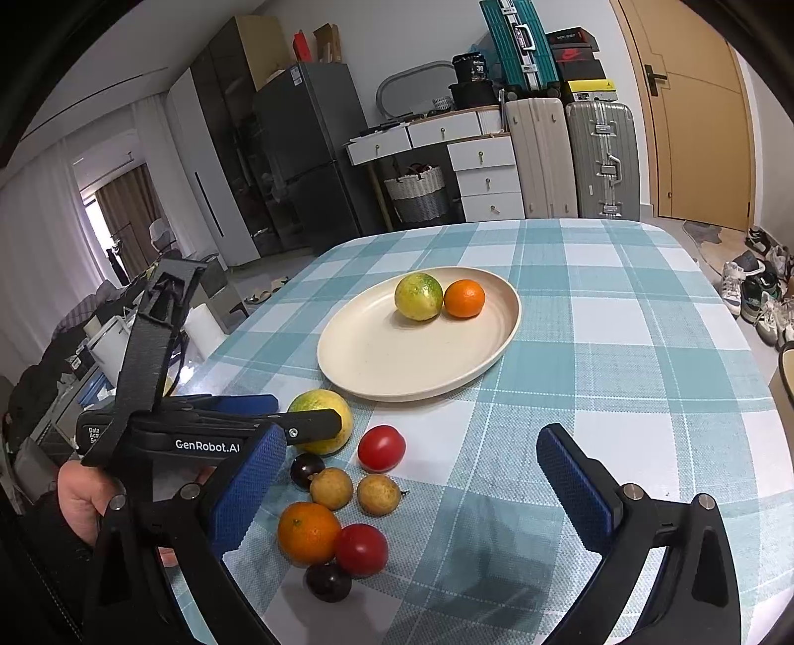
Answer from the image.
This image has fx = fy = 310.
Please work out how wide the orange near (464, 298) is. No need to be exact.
It's about 40 millimetres across.

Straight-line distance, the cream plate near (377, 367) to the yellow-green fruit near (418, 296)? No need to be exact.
They're about 76 millimetres apart.

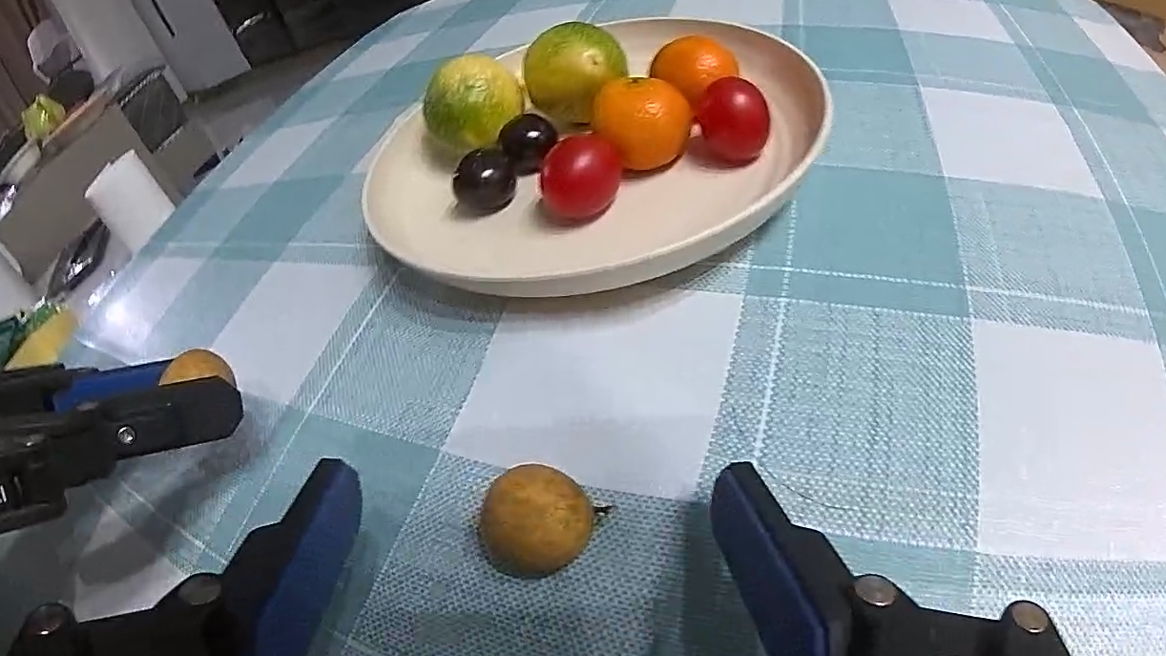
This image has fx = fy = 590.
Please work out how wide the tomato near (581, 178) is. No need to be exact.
It's about 28 millimetres across.

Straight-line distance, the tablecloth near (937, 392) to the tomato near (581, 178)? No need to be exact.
They're about 135 millimetres apart.

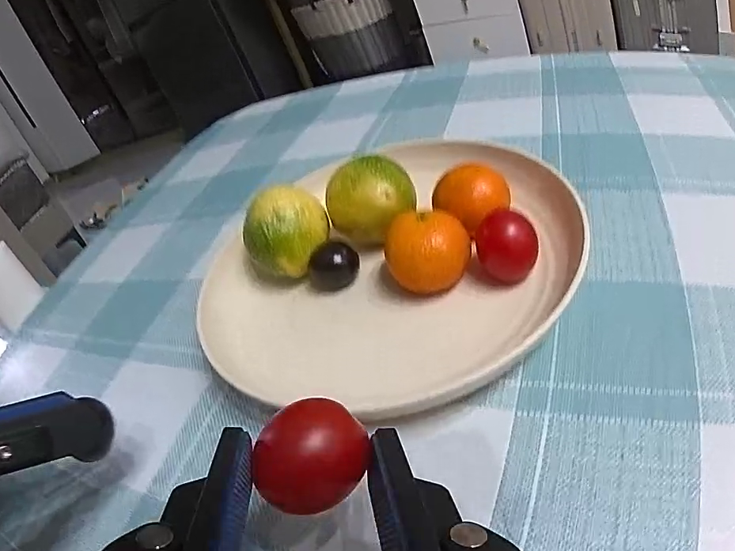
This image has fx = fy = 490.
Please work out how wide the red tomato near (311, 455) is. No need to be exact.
It's about 30 millimetres across.

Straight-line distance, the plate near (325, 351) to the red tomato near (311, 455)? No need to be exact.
They're about 114 millimetres apart.

